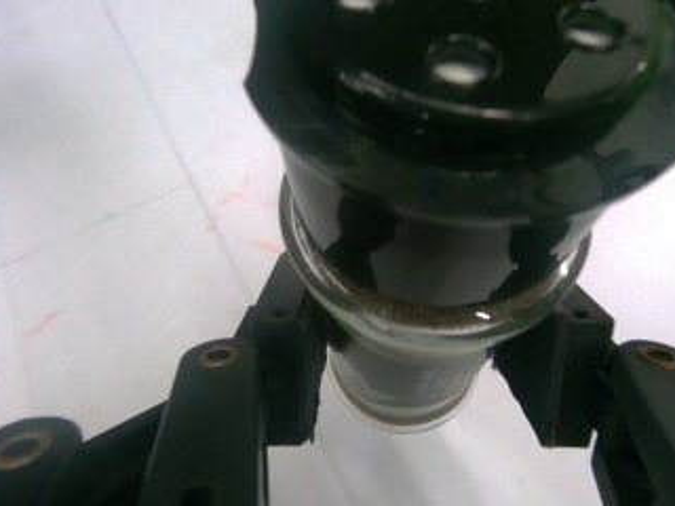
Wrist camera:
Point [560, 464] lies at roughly 15.5 cm from the camera.
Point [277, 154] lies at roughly 24.0 cm from the camera.
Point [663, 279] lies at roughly 18.5 cm from the camera.
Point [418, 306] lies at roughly 6.4 cm from the camera.
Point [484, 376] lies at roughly 17.3 cm from the camera.
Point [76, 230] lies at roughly 22.7 cm from the camera.
